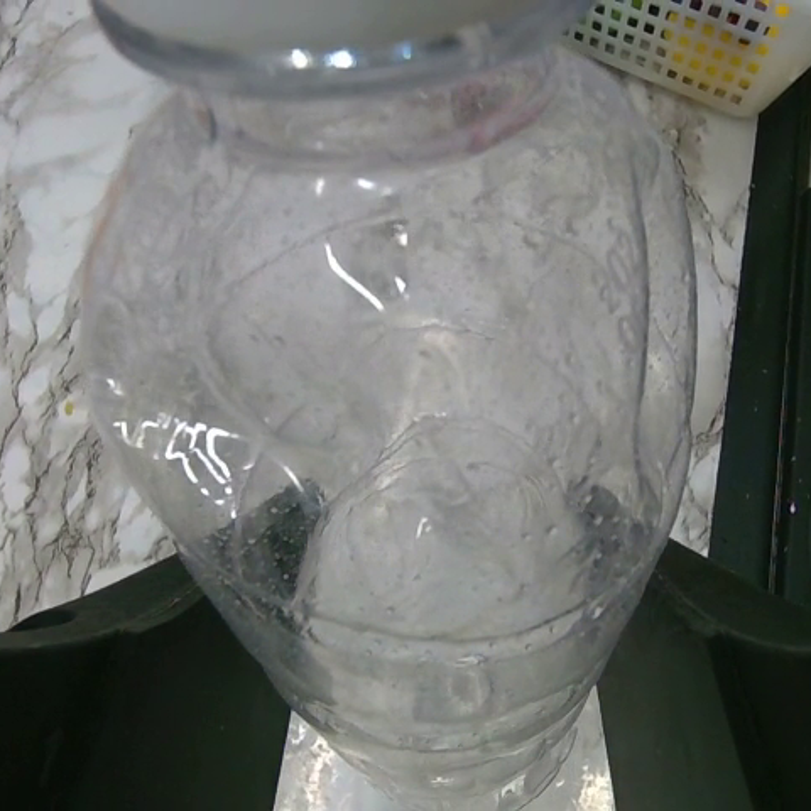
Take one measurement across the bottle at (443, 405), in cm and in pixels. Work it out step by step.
Real size ≈ 30.4 cm
Opposite edges: (92, 405), (690, 405)
Size in pixels = 690 - 92 = 598 px
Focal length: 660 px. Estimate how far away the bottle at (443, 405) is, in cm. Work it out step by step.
Distance = focal length * real size / size in pixels = 660 * 30.4 / 598 = 33.6 cm
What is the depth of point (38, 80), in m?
0.407
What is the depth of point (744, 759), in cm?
6.3
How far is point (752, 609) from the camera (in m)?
0.079
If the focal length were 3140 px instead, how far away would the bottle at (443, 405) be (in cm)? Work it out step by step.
Distance = focal length * real size / size in pixels = 3140 * 30.4 / 598 = 159.6 cm
